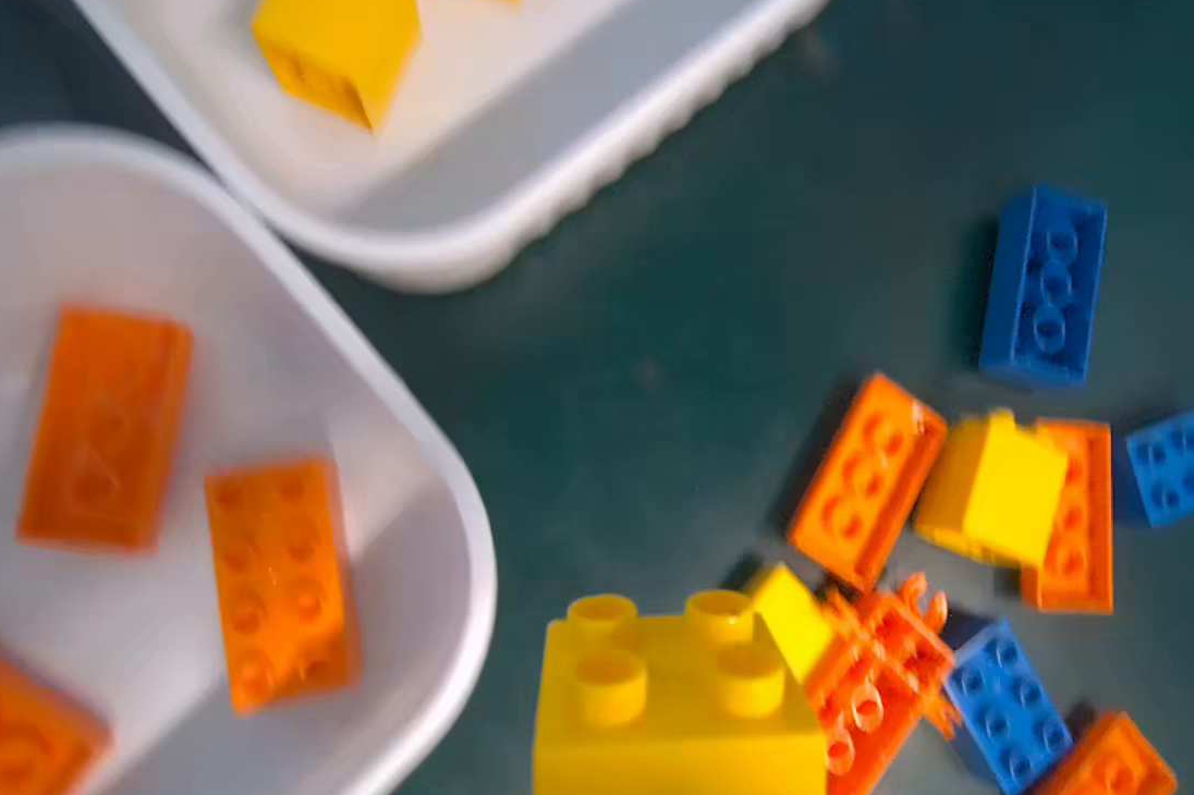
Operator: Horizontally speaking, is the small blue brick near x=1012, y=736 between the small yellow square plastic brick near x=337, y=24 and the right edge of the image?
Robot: yes
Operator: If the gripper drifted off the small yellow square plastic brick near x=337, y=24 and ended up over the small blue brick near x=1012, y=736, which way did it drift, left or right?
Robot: right
